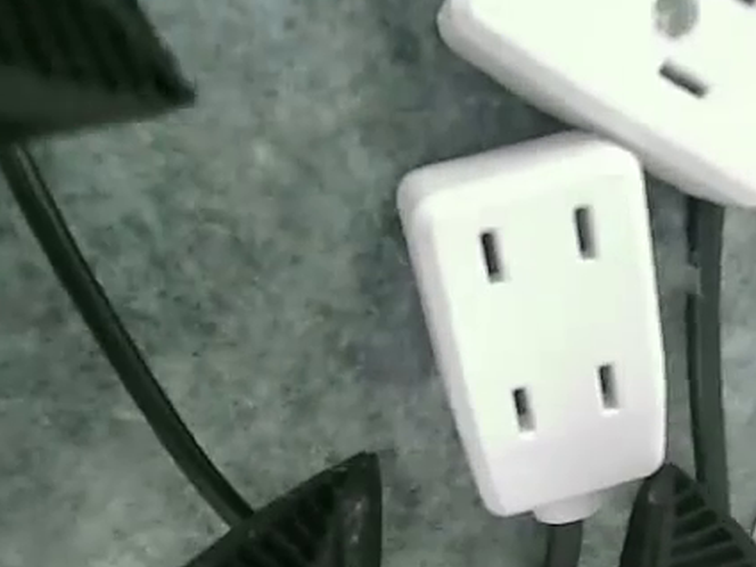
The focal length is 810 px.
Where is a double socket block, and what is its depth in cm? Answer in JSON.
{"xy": [548, 314], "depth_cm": 11.3}
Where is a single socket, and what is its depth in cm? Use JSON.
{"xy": [655, 32], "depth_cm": 10.4}
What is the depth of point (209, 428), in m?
0.128
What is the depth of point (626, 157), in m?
0.109
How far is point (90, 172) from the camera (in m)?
0.114
